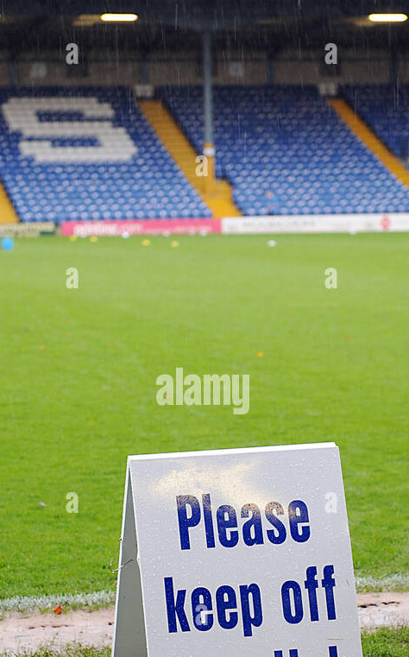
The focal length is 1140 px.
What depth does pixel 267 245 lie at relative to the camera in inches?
1172

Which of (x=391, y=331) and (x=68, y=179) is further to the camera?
(x=68, y=179)

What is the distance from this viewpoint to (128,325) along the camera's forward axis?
52.4 ft

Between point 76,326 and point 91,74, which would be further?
point 91,74

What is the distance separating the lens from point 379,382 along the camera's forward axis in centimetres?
1233

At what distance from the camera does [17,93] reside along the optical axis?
147ft

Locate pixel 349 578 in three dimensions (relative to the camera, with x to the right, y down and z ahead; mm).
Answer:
(589, 1011, 4565)

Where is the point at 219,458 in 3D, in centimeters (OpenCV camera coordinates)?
(6, 52, 456)

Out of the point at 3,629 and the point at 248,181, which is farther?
the point at 248,181

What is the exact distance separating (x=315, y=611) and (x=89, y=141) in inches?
1554

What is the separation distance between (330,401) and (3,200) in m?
29.3

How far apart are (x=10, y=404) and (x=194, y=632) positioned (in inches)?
285

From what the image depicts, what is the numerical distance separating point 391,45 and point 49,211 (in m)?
18.0

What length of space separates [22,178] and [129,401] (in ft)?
97.7

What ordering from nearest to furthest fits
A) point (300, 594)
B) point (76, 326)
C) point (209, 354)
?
point (300, 594), point (209, 354), point (76, 326)

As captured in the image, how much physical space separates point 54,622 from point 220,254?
21.8m

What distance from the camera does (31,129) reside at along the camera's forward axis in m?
42.9

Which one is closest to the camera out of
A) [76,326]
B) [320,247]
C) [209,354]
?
[209,354]

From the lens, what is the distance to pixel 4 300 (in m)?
18.6

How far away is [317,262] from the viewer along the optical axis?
25.0m

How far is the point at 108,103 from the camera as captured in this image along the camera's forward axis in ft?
148

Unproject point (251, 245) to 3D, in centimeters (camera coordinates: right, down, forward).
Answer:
(122, -214, 3005)

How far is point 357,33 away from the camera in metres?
45.6
